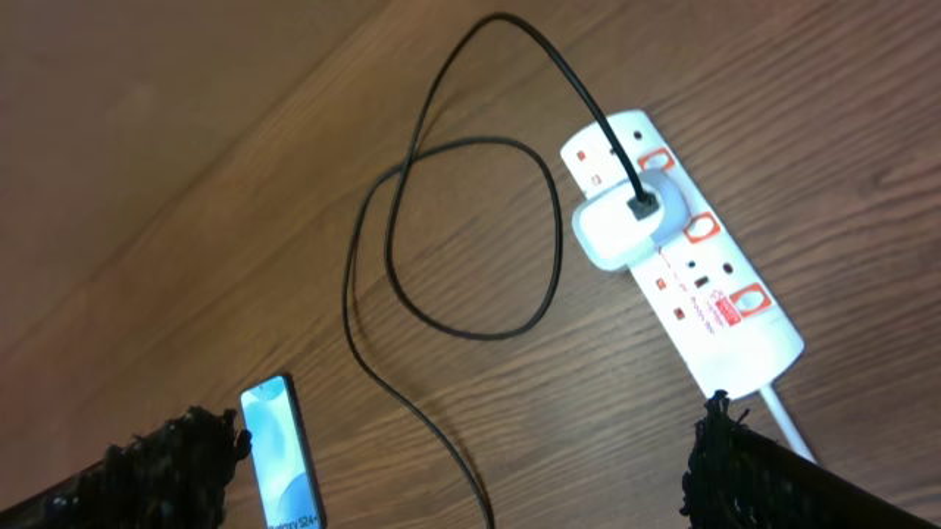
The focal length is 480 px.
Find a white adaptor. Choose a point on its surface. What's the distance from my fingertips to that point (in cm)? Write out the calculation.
Where the fingertips would meet: at (465, 437), depth ≈ 9.5 cm
White adaptor: at (737, 338), depth ≈ 29.2 cm
Ahead = object depth - fingertip depth = 29.2 - 9.5 = 19.7 cm
Right of the fingertips ≈ 16.7 cm
Down from the fingertips ≈ 1.2 cm
Straight-line distance = √(ahead² + right² + down²) = √(19.7² + 16.7² + 1.2²) = 25.9 cm
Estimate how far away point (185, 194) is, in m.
0.615
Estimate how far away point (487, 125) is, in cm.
41.9
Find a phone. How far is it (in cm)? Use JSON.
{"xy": [291, 506], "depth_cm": 46.9}
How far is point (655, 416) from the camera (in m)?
0.333
